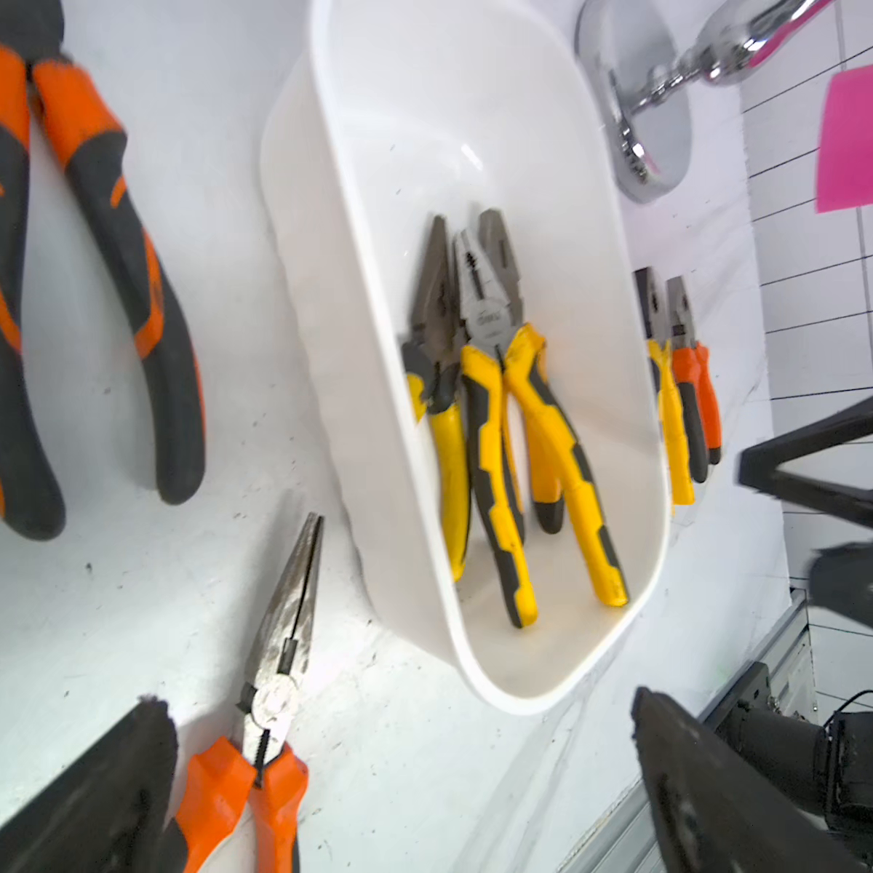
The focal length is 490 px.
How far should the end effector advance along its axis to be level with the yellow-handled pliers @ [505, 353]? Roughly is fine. 16 cm
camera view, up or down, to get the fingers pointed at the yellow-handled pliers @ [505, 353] Up
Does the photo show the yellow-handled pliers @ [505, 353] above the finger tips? Yes
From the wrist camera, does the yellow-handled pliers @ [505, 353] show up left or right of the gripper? Right
